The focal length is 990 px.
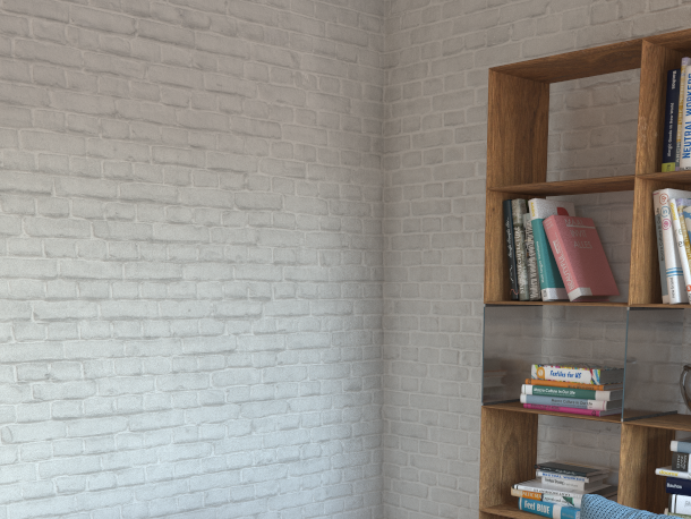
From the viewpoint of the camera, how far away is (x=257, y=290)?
175 inches

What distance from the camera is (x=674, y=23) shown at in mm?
3811

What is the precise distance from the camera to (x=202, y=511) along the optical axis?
4.20 meters

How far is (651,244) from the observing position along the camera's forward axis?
137 inches

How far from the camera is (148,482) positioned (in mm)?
4036

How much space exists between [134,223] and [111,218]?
95 mm

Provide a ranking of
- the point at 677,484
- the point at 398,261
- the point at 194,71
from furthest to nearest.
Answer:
the point at 398,261 → the point at 194,71 → the point at 677,484

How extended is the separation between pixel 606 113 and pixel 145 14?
1795 millimetres

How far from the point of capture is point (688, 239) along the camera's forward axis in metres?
3.34

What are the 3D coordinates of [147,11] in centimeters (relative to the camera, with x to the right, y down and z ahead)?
(-74, -90, 415)

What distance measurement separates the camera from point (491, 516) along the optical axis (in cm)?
391

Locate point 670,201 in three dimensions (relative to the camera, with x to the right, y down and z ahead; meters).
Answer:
(1.08, -0.19, 3.39)

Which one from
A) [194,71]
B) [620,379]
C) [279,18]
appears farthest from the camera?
[279,18]

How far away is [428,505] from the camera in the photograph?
467 cm

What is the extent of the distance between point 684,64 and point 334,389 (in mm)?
2136

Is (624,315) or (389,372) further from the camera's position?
(389,372)

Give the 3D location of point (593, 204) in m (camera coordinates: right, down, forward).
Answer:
(0.98, -0.21, 4.03)

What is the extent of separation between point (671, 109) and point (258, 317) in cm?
192

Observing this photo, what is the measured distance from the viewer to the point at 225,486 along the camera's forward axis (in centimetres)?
428

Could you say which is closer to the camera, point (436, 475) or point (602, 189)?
point (602, 189)

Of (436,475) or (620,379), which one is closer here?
(620,379)

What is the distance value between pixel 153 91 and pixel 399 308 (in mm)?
1483

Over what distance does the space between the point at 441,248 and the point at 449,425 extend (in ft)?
2.65
